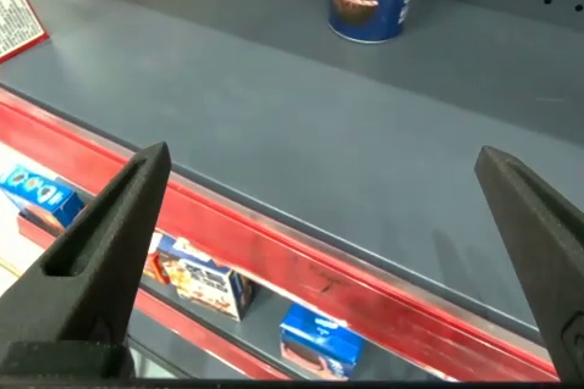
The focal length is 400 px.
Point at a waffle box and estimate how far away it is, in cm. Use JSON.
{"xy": [208, 284], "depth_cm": 53.8}
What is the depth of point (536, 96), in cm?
34.1
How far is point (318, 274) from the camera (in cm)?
25.5
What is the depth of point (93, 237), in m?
0.09
